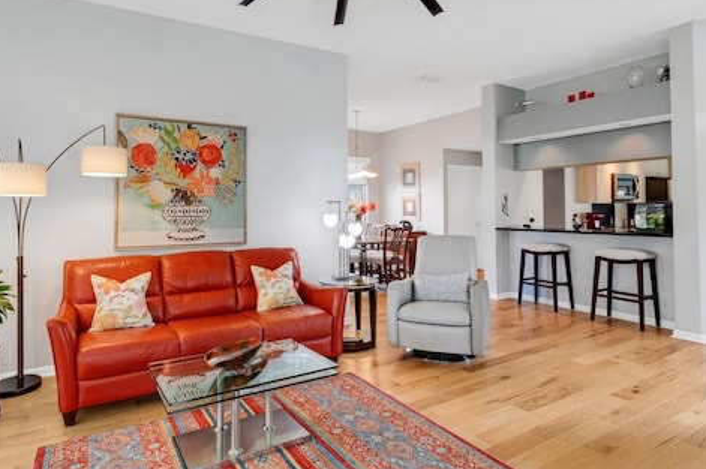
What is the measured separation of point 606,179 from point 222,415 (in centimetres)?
503

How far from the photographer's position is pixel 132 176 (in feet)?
11.5

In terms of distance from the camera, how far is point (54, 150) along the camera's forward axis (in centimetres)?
322

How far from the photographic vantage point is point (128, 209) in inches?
138

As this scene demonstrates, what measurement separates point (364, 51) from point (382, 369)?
3127 mm

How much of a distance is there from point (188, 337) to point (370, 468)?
142 cm

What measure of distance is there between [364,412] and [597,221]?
399cm

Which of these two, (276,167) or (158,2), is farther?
(276,167)

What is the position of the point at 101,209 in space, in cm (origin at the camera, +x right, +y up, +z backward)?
(-202, 21, -341)

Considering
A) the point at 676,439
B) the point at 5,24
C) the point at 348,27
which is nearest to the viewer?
the point at 676,439

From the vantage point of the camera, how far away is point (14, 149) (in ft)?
10.1

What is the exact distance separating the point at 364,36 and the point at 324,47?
0.49 m

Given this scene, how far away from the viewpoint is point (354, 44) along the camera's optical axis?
429 cm

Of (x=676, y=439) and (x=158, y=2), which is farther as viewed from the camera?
(x=158, y=2)

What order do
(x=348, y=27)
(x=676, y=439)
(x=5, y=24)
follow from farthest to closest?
1. (x=348, y=27)
2. (x=5, y=24)
3. (x=676, y=439)

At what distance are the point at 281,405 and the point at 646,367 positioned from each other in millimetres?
2806

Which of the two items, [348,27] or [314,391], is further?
[348,27]

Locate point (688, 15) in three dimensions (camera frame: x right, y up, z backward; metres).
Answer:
(2.97, 1.95, -3.92)

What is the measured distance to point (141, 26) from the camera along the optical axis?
11.5 feet

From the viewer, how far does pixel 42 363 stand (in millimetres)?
3258

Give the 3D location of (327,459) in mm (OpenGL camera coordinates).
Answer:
(-133, -1100, -2245)

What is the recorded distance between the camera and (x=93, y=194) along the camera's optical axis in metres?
3.38

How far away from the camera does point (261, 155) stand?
412 centimetres
